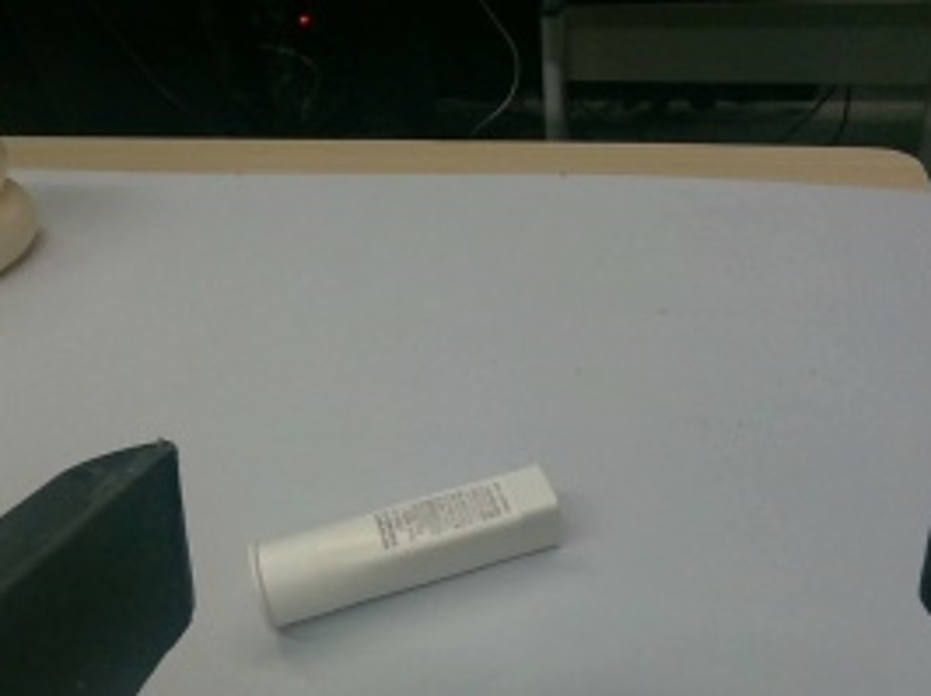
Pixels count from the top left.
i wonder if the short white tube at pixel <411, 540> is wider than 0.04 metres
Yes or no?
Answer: no
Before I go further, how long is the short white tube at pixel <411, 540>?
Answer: 0.09 metres
